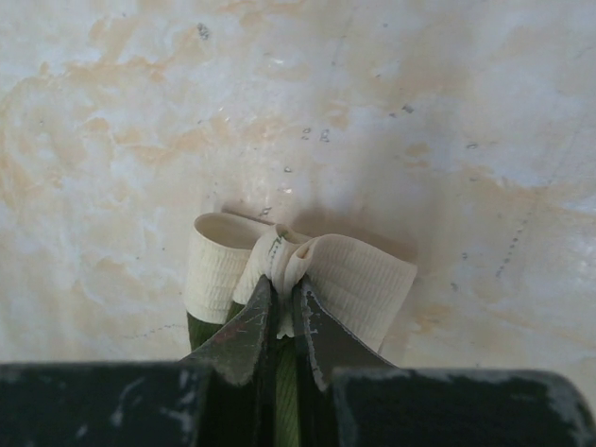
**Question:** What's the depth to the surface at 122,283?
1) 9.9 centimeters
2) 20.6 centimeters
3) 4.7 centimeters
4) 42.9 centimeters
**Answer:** 2)

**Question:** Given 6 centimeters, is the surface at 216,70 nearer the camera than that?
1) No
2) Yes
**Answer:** 1)

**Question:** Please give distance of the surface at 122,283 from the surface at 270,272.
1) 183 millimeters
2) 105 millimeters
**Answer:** 2)

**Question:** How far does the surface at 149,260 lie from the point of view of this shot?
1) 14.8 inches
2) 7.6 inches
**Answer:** 2)

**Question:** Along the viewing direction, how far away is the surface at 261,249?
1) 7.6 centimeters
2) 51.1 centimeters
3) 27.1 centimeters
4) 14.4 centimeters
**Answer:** 4)

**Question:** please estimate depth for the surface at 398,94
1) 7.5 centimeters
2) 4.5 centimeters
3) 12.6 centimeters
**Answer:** 3)

